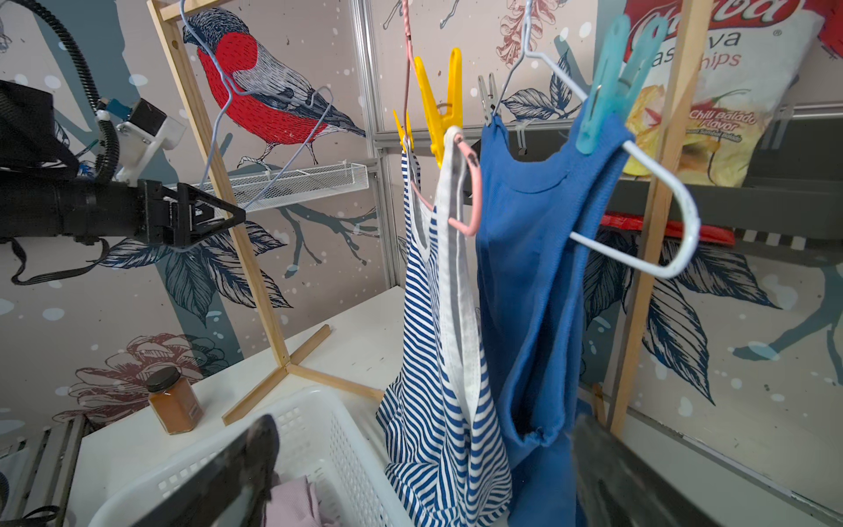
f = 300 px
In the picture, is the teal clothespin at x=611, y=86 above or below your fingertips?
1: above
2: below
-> 1
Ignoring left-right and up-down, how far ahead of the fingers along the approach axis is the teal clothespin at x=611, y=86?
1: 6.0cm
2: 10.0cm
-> 2
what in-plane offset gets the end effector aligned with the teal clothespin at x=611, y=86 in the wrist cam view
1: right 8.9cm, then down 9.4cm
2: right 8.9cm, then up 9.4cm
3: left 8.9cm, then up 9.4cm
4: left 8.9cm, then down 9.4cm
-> 2
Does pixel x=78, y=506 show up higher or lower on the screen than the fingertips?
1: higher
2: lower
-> 2
